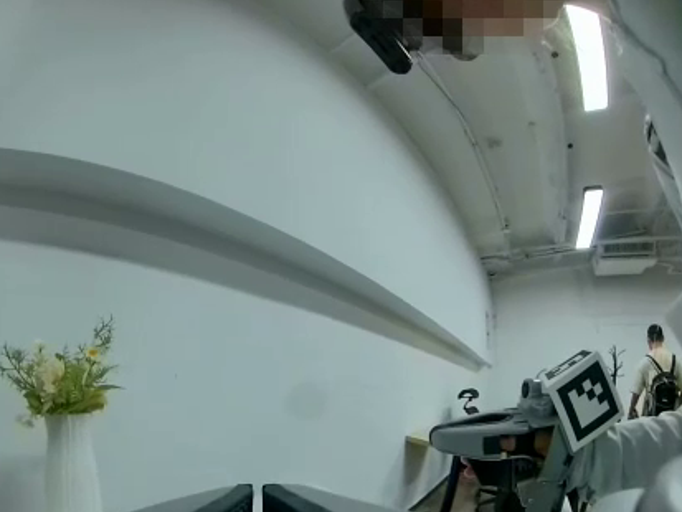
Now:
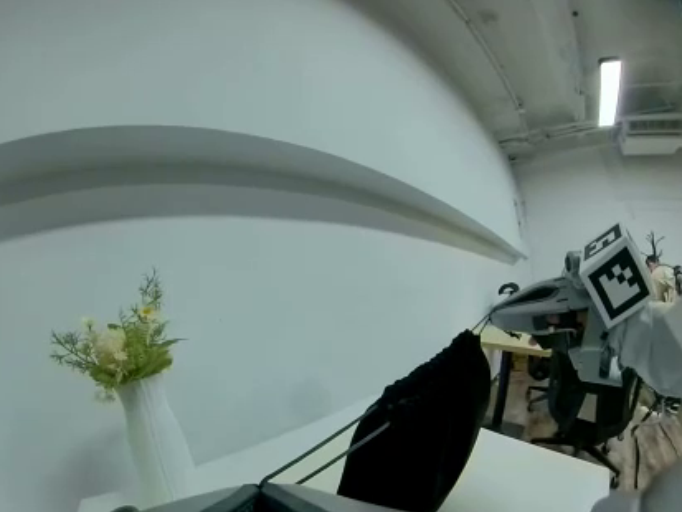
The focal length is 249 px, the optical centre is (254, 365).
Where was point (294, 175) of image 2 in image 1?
[278, 260]
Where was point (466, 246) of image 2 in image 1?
[429, 351]
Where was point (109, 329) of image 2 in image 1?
[55, 358]
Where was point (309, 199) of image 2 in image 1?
[287, 284]
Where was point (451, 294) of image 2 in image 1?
[408, 394]
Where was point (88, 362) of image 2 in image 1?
[27, 383]
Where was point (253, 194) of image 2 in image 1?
[236, 268]
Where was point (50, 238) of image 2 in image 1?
[39, 252]
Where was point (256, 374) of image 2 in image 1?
[197, 437]
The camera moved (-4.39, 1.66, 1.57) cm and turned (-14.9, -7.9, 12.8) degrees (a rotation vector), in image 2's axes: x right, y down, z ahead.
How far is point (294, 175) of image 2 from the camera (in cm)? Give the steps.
Same point in image 1: (278, 260)
Lens distortion: too large to triangulate
Depth by eye ≈ 68.0 cm
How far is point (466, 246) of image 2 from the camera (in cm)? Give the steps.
Same point in image 1: (429, 351)
Lens distortion: too large to triangulate
Depth by eye ≈ 133.8 cm
